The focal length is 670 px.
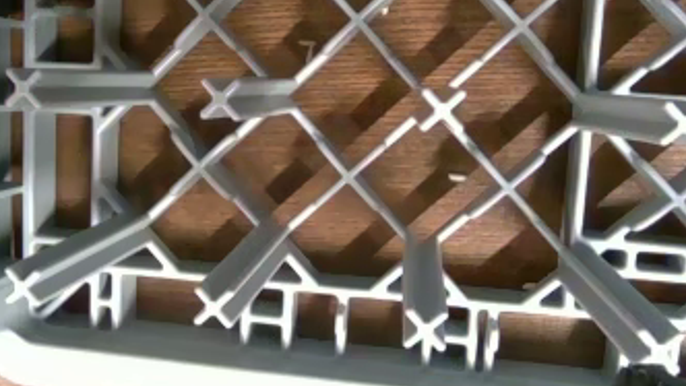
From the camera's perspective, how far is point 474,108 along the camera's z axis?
0.811ft

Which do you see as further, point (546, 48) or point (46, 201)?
point (46, 201)

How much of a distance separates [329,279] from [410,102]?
7.2 cm

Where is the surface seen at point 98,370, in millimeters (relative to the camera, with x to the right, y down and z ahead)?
(-90, 65, 244)

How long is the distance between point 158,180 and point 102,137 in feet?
0.092

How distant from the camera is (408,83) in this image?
244mm

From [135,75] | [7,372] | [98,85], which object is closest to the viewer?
[98,85]

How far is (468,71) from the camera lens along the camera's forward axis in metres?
0.229

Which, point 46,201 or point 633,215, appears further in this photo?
point 46,201

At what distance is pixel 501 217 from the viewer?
251 millimetres

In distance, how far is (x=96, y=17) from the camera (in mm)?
239

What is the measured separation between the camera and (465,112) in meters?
0.248

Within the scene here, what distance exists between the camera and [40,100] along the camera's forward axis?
0.577 ft

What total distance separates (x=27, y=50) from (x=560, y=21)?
0.194 metres

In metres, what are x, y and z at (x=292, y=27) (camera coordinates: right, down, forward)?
(-0.019, -0.062, 0.248)

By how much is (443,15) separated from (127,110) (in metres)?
0.126

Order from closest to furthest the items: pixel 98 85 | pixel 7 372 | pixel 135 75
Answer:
pixel 98 85 → pixel 135 75 → pixel 7 372

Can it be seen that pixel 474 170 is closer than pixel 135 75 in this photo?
No

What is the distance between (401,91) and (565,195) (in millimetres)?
68

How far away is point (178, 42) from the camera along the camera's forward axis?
0.236m

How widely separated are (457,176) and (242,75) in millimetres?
89

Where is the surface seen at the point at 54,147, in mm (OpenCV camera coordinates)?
(-116, -18, 261)

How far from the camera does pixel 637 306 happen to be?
0.175 meters
